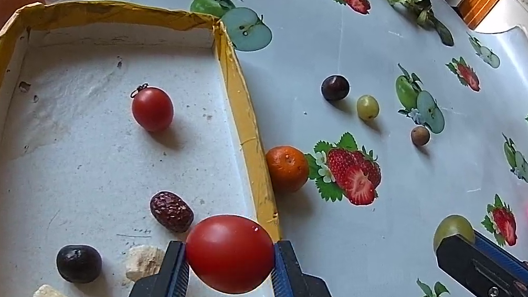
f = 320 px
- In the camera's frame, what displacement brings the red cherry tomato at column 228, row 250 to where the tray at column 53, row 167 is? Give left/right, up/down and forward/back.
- left 12.3 centimeters; up 2.8 centimeters; forward 9.9 centimeters
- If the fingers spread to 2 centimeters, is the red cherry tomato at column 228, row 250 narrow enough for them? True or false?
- false
